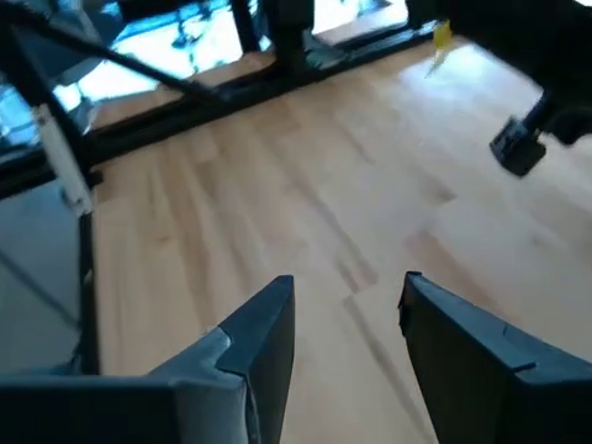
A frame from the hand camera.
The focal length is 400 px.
direct distance the table near 318,196–the spot at 260,279	129 mm
the table near 318,196 distance from viewpoint	485 mm
the spot at 535,47 to the spot at 37,242 dist	577 mm
the spot at 178,263 distance from the spot at 585,294	404 mm
